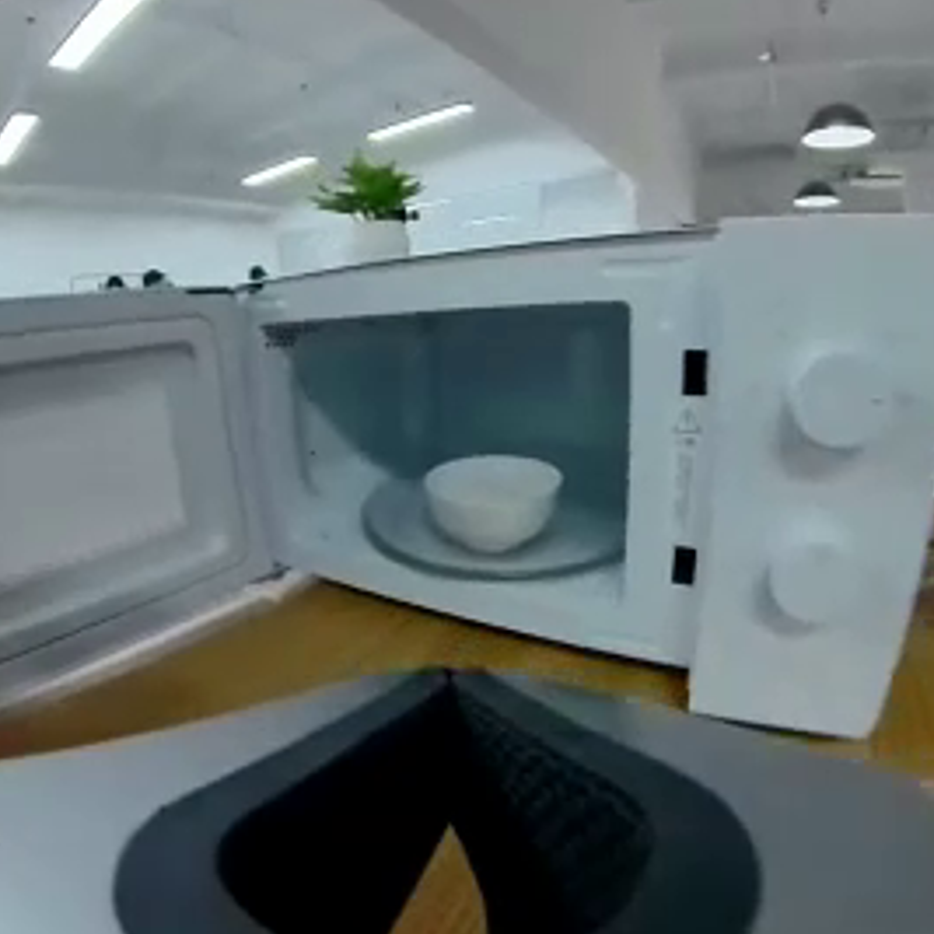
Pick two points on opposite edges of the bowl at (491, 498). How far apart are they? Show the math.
True size ≈ 8.8 cm
Edges: (428, 505), (554, 505)
Size in pixels = 554 - 428 = 126 px
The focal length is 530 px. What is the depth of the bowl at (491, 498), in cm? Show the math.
Distance from the camera = focal length · true size / size in pixels = 530 · 8.8 / 126 = 37.0 cm
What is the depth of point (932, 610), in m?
0.30
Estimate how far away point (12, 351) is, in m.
0.26
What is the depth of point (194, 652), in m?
0.33
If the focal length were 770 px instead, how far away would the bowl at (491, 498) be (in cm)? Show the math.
Distance from the camera = focal length · true size / size in pixels = 770 · 8.8 / 126 = 53.8 cm
